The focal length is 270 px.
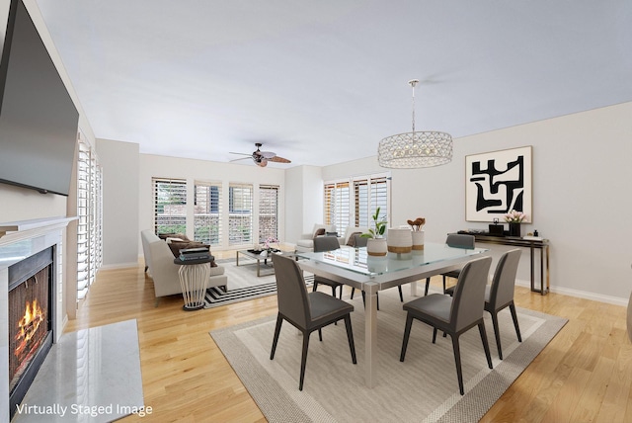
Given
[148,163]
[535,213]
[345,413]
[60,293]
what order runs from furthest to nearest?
[148,163] > [535,213] > [60,293] > [345,413]

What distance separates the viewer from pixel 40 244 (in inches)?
71.9

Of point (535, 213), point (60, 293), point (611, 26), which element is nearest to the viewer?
point (611, 26)

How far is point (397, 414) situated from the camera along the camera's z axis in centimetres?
156

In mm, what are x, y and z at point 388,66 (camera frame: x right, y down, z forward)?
(652, -1300, 2404)

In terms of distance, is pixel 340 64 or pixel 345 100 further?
pixel 345 100

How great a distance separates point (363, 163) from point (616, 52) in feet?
15.6

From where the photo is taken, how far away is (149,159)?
21.1ft

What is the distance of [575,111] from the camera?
135 inches

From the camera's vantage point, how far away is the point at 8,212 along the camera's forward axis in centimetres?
145

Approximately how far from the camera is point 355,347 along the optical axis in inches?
91.0

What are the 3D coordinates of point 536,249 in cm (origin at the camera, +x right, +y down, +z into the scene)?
(323, 56, 391)

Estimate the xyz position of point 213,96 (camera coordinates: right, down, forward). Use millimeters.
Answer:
(-1162, -1308, 3041)

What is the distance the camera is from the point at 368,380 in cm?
178

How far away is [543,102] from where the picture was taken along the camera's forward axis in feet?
10.3

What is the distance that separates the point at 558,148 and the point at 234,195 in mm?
6905

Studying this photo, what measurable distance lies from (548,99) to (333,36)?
2740 mm

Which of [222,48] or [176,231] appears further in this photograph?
[176,231]

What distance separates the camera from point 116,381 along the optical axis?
6.01ft

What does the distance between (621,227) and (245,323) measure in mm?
4544

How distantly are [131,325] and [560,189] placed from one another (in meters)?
5.49

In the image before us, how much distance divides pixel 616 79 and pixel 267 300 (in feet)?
14.3

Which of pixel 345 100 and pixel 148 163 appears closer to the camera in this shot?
pixel 345 100
